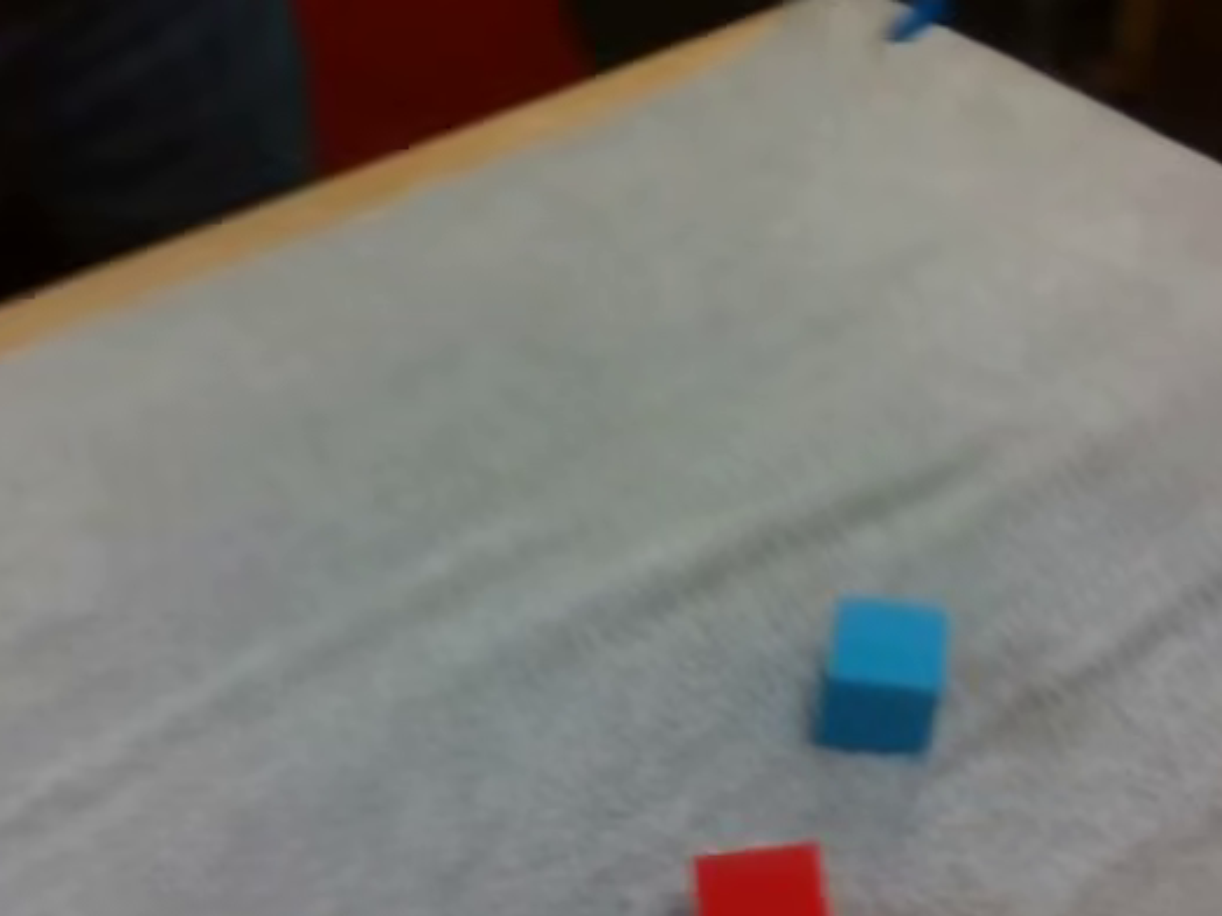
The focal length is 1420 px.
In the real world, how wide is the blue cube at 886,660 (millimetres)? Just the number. 37
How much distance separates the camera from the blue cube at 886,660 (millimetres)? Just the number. 461
